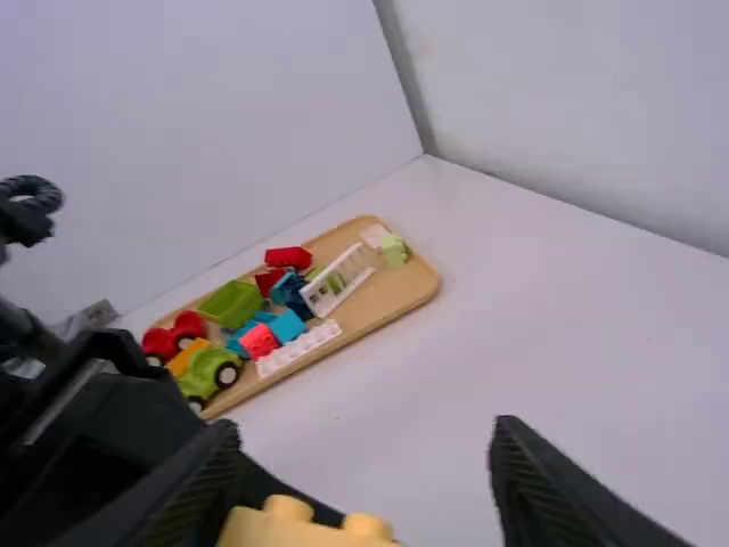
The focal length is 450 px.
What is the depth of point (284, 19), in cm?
68.7
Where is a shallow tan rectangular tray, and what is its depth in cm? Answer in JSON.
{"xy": [391, 293], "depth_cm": 50.6}
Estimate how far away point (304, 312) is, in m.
0.519
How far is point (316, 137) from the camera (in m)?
0.773
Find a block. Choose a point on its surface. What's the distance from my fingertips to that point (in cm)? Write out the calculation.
Where the fingertips would meet: at (369, 442), depth ≈ 9.5 cm
Block: at (287, 327), depth ≈ 48.5 cm
Forward = object depth − fingertip depth = 48.5 − 9.5 = 39.0 cm
Right of the fingertips ≈ -8.6 cm
Down from the fingertips ≈ 1.8 cm
Straight-line distance = √(forward² + right² + down²) = √(39.0² + (-8.6)² + 1.8²) = 40.0 cm
